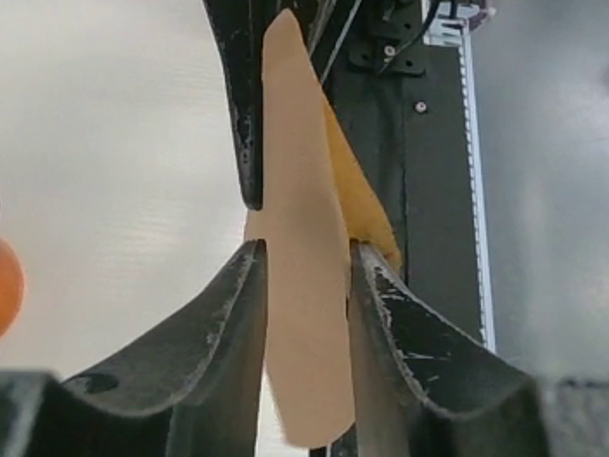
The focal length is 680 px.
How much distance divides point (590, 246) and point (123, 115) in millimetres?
393

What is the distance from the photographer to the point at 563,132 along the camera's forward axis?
59.4 cm

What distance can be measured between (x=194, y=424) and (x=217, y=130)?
1.545ft

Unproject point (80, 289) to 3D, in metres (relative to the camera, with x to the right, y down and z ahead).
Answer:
(-0.153, 0.041, 0.466)

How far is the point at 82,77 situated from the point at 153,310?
19.3 cm

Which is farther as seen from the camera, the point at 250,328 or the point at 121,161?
the point at 121,161

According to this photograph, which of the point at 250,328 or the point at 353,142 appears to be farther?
the point at 353,142

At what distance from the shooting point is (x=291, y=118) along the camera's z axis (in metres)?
0.147

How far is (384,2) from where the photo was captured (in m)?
0.583

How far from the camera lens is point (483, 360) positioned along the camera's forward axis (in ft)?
0.279

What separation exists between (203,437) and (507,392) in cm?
3.3

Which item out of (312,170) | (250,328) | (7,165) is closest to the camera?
(250,328)

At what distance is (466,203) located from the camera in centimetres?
54.7

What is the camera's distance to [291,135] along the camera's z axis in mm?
149

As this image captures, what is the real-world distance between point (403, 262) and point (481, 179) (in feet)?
0.345

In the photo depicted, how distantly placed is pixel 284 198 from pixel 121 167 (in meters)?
0.370

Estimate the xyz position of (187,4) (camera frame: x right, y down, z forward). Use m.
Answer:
(-0.099, -0.190, 0.561)

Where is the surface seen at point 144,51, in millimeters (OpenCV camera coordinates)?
(-129, -143, 538)

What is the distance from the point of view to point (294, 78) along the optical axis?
0.469 ft

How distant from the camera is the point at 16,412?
0.038 m

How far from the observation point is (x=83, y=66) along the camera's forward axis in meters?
0.522

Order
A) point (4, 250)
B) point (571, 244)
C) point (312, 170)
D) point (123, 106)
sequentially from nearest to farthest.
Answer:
point (312, 170) < point (4, 250) < point (123, 106) < point (571, 244)

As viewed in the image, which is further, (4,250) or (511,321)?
(511,321)
